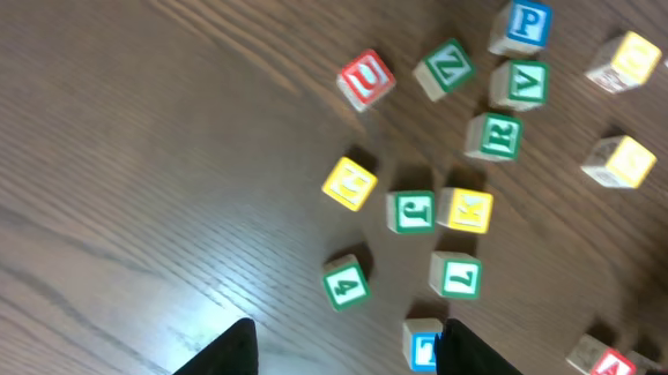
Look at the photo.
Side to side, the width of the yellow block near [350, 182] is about three centimetres.
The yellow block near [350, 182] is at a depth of twenty-seven centimetres.
